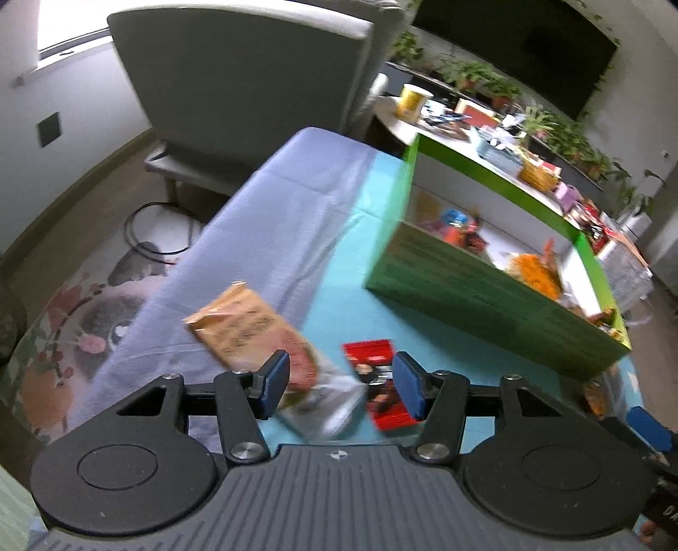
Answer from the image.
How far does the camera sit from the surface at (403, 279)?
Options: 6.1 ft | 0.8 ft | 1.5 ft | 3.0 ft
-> 0.8 ft
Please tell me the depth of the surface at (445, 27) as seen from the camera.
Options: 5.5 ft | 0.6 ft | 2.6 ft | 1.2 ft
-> 5.5 ft
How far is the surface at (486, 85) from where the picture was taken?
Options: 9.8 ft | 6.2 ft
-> 6.2 ft
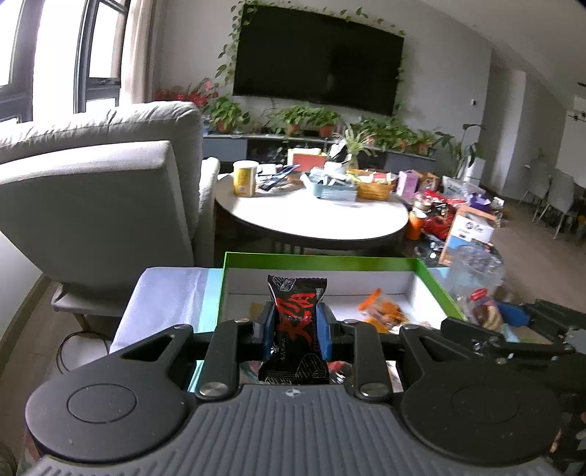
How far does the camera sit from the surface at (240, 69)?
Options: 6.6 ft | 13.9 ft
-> 6.6 ft
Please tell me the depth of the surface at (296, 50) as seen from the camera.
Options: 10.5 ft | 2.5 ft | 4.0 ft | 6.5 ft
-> 6.5 ft
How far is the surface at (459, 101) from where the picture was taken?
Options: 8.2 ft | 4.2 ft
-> 8.2 ft
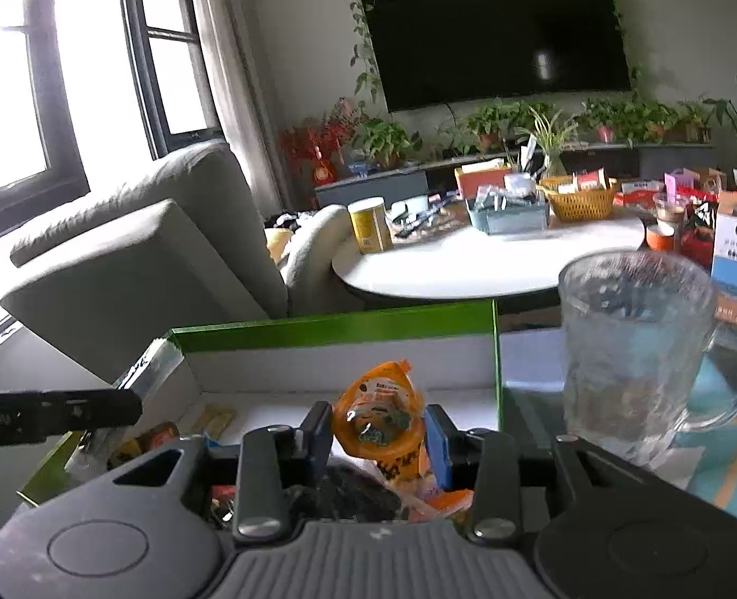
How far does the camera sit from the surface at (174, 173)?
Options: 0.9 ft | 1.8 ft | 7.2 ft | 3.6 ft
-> 1.8 ft
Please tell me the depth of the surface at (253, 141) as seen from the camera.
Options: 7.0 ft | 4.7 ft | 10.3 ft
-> 7.0 ft
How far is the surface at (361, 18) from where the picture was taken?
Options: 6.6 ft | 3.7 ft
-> 6.6 ft
